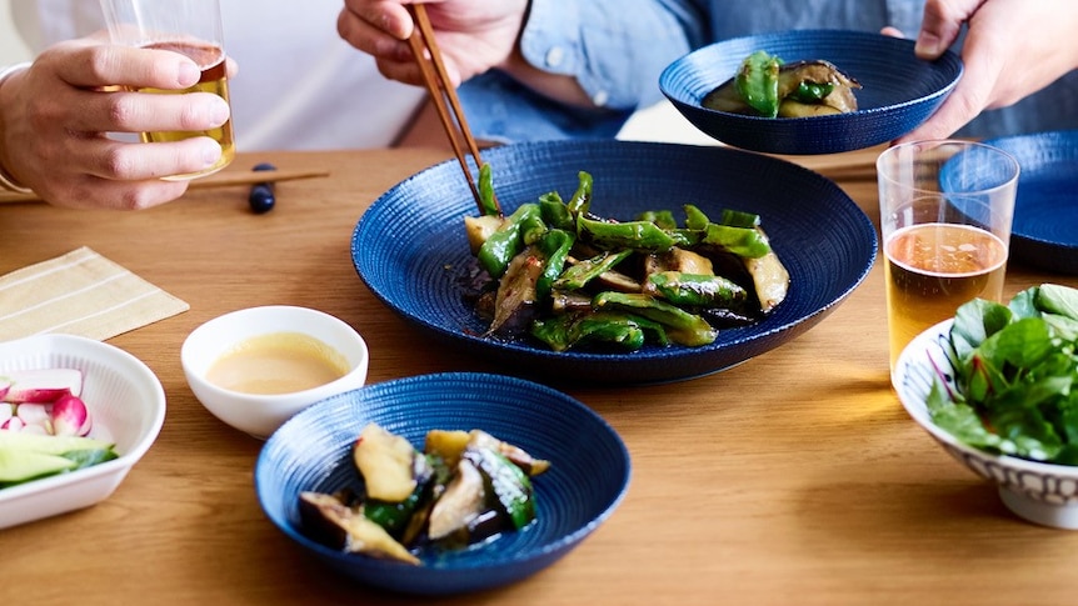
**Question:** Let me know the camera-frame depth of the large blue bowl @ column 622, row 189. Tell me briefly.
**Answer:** 1.118 metres or so.

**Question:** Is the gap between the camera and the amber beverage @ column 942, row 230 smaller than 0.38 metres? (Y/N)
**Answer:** N

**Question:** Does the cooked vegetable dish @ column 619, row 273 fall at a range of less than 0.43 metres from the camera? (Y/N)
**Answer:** N

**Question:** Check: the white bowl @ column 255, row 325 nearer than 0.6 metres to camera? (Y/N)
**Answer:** N

